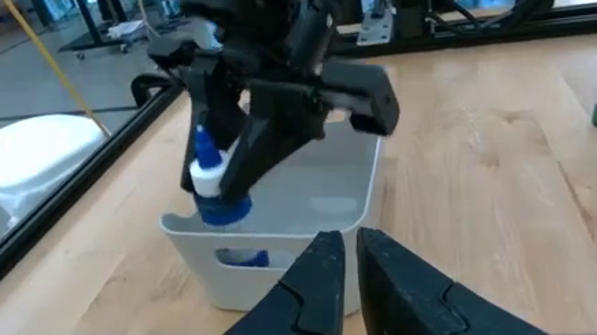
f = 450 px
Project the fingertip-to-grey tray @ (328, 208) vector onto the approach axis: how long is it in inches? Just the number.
10.9
